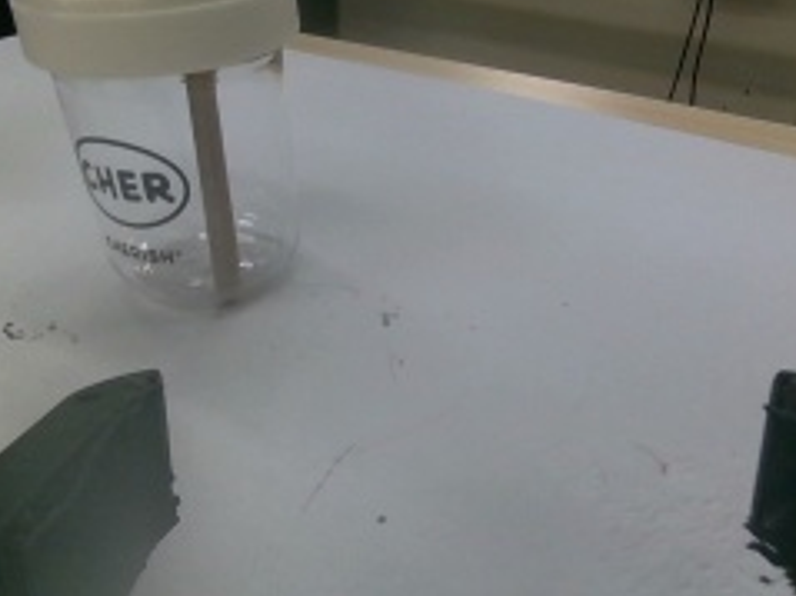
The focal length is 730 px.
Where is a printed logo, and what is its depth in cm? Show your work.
Pixel: (138, 184)
Edges: (82, 170), (183, 204)
Span in pixels = √((183 − 82)² + (204 − 170)²) = 107 px
Physical span ≈ 3.5 cm
Distance = focal length × physical span / span in pixels = 730 × 3.5 / 107 = 23.9 cm
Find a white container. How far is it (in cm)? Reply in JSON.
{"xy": [158, 34], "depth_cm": 18.9}
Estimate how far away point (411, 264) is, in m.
0.28
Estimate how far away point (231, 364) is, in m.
0.23
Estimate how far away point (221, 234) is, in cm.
23.8
